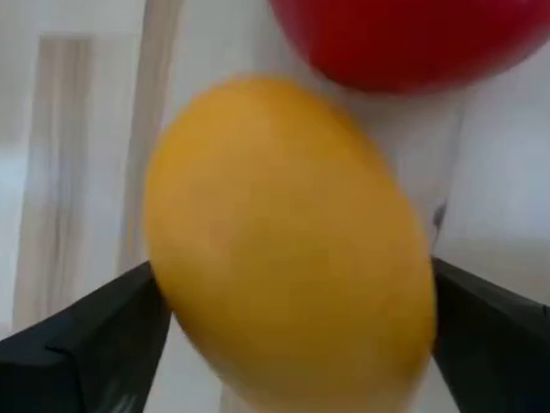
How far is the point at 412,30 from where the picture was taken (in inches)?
2.64

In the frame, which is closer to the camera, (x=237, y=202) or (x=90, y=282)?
(x=237, y=202)

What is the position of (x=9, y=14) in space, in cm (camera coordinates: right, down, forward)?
(-10.0, -7.2, 14.3)

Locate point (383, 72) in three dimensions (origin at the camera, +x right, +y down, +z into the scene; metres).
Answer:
(0.021, -0.026, 0.078)

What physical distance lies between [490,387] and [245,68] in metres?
0.100

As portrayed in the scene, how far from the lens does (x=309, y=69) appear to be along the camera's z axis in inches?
4.53

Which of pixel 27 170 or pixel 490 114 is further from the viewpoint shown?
pixel 27 170

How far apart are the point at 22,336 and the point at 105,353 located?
0.043 feet

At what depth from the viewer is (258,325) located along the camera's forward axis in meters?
0.073

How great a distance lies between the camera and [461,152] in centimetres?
10.6

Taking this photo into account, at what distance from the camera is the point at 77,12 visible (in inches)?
5.34

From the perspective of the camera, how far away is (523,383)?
2.69 inches

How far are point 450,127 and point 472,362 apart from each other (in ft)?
0.191

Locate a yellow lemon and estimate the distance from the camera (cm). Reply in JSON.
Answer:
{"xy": [286, 252], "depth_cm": 7.0}

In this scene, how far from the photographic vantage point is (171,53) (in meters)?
0.126

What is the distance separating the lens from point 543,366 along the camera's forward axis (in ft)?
0.211

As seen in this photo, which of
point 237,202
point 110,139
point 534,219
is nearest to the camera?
point 237,202
